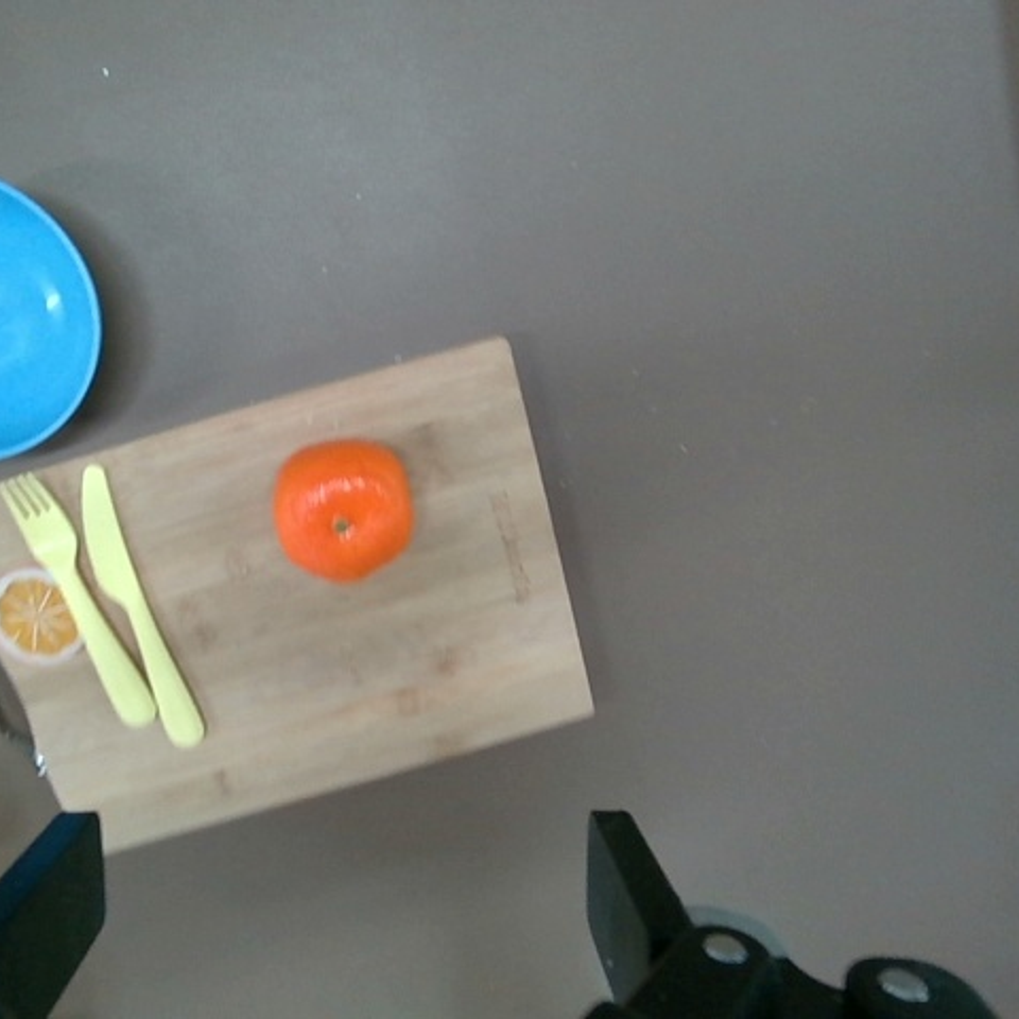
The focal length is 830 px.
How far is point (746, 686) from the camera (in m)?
0.524
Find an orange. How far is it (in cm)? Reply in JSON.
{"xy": [342, 493], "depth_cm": 40.1}
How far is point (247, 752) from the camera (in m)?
0.493
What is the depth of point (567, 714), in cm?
50.4
